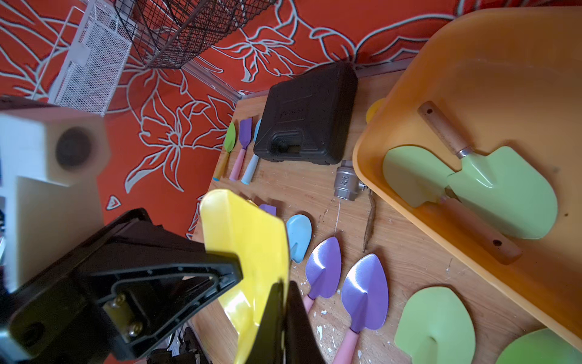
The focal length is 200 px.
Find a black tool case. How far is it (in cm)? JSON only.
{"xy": [309, 126], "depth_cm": 41.5}
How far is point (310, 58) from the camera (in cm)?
49.5
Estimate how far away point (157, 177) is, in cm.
70.1
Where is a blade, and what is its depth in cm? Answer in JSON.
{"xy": [249, 240], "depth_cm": 11.0}
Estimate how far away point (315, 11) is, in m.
0.378
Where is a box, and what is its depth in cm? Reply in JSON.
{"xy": [473, 78], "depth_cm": 29.4}
